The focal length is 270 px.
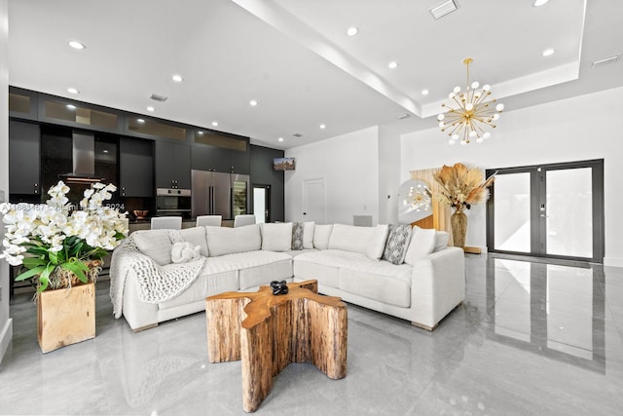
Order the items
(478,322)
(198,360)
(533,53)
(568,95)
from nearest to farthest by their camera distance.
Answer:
(198,360)
(478,322)
(533,53)
(568,95)

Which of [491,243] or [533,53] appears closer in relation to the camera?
[533,53]

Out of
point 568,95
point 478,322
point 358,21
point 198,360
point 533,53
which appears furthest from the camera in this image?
point 568,95

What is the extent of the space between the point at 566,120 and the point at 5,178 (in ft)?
25.5

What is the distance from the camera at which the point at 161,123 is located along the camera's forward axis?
5590mm

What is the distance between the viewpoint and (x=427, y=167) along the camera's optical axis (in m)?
6.64

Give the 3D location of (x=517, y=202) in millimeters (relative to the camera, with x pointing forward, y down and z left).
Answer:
(5609, -124, -4354)

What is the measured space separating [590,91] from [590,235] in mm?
2540

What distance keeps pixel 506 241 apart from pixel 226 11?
21.3ft

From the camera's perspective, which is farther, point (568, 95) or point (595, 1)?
point (568, 95)

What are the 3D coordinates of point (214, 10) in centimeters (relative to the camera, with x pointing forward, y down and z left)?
(249, -185, 91)

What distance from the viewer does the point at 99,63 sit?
3.41m

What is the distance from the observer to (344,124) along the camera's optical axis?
19.7 ft

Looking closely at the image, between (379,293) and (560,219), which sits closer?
(379,293)

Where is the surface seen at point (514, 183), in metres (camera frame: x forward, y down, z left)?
(5.63, -0.52, -4.31)

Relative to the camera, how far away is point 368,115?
543 cm

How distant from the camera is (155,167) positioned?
18.0 ft

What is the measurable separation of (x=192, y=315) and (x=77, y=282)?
3.24 ft

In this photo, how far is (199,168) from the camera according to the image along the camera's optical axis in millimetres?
6156

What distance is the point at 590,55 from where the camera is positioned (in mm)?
3465

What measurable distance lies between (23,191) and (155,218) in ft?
7.96

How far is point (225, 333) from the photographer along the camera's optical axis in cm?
184

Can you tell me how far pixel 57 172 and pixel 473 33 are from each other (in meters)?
6.84
